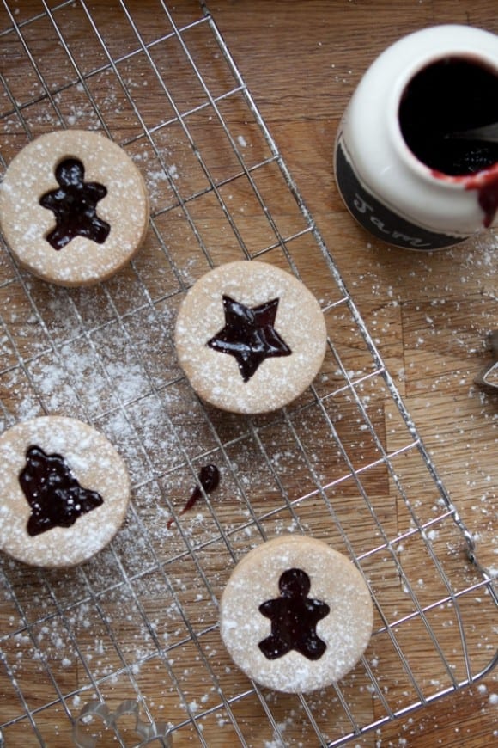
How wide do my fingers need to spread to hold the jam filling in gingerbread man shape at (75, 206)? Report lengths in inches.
Looks like 1 inch.
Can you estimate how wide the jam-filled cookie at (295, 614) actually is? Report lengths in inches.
Close to 2 inches.
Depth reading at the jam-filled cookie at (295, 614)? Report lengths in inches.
19 inches, roughly.
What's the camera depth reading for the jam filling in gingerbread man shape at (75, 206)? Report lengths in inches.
The depth is 19 inches.
